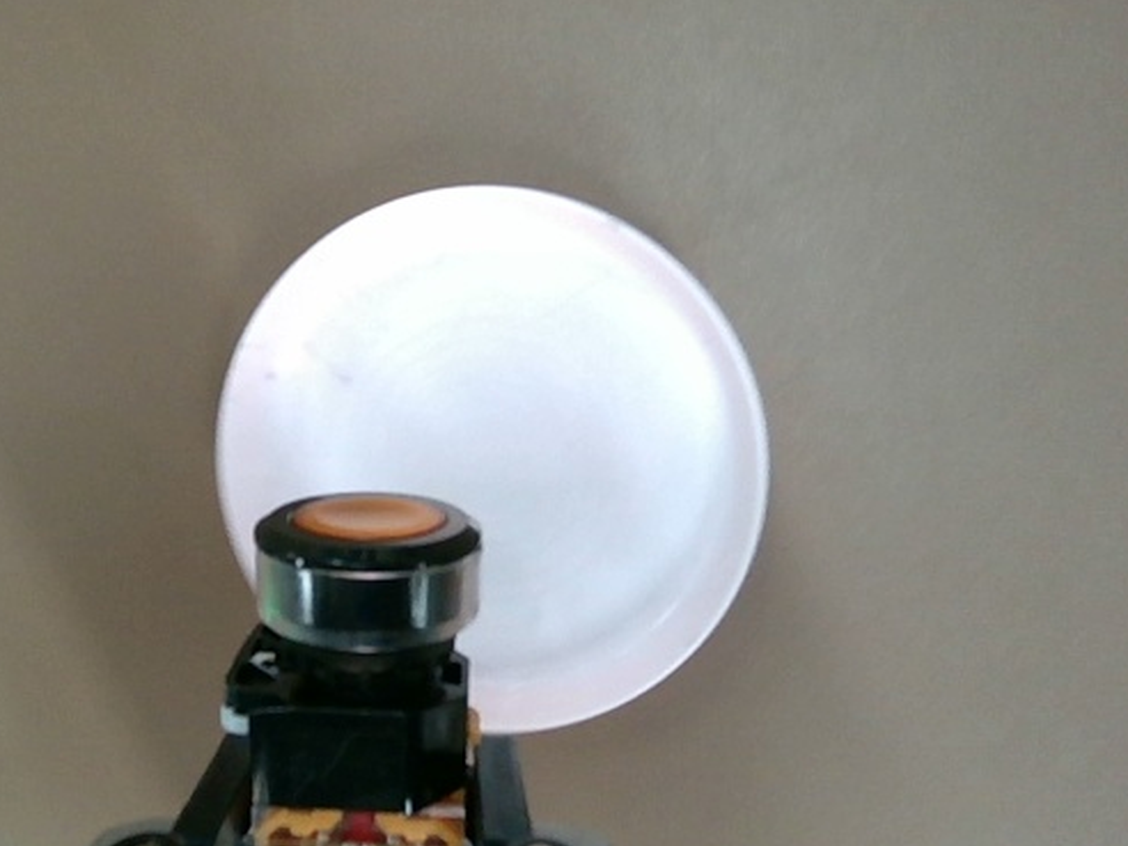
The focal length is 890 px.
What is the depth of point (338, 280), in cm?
30.3
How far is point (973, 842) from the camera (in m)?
0.30
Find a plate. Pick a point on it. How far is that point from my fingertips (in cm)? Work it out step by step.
Where the fingertips would meet: at (374, 789), depth: about 16.4 cm
Plate: at (489, 349), depth: about 30.0 cm
Ahead = object depth - fingertip depth = 30.0 - 16.4 = 13.6 cm
Right of the fingertips: about 3.0 cm
Down from the fingertips: about -9.9 cm
Distance = sqrt(ahead^2 + right^2 + down^2) = sqrt(13.6^2 + 3.0^2 + (-9.9)^2) = 17.1 cm
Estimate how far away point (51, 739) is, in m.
0.38
